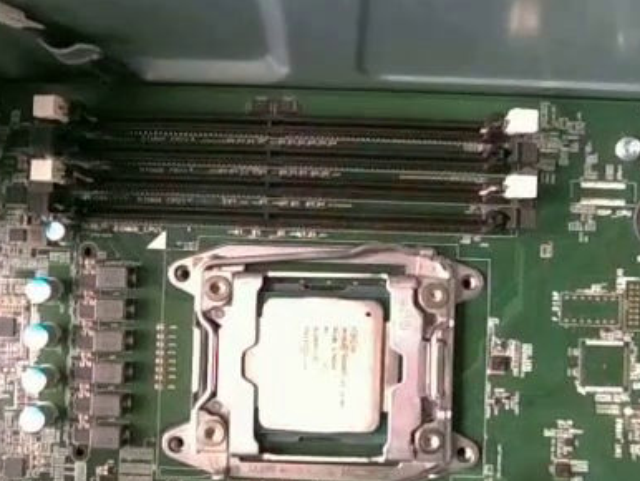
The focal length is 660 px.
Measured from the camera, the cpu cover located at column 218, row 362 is 21.0 cm away.
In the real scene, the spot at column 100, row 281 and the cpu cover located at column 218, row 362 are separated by 4.6 cm, point to point.
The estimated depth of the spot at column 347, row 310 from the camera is 20.7 cm.
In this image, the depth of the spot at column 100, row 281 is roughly 21.1 cm.
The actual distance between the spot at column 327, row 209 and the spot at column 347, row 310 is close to 3.4 cm.
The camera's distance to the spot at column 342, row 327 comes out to 20.6 cm.
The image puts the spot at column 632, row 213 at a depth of 21.6 cm.
